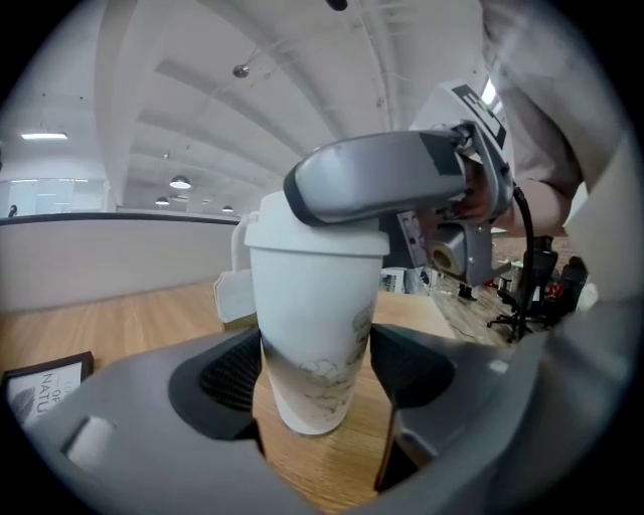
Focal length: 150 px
How far off is pixel (213, 132) from whoever took this picture? Use feet. Just the number.
=> 9.6
What's farther from the viewpoint: pixel (278, 147) or pixel (227, 168)?
=> pixel (227, 168)
What's the distance to pixel (183, 205) from the camera position? Use feet. Just the number.
=> 15.9
Pixel (350, 129) closer than pixel (209, 197)?
=> yes
Checking: how far is pixel (235, 203) from my camera right now? Use feet. Just the number.
=> 21.7
Any idea how far pixel (227, 168) is from pixel (350, 129)? Use feet. Just the number.
=> 14.9
